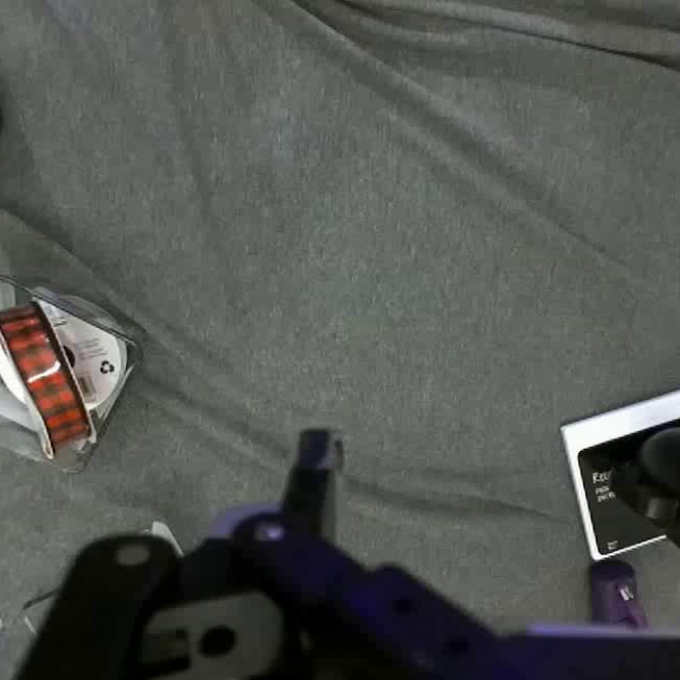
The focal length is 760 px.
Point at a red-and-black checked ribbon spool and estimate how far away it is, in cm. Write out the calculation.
Pixel: (22, 324)
Opposite edges: (16, 307), (74, 440)
Size in the image = sqrt((74 - 16)^2 + (440 - 307)^2) = 145 px
True size ≈ 8.4 cm
Distance from the camera = focal length * true size / size in the image = 760 * 8.4 / 145 = 44.0 cm
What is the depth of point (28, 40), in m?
0.493
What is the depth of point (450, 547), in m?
0.632
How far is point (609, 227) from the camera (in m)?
0.578
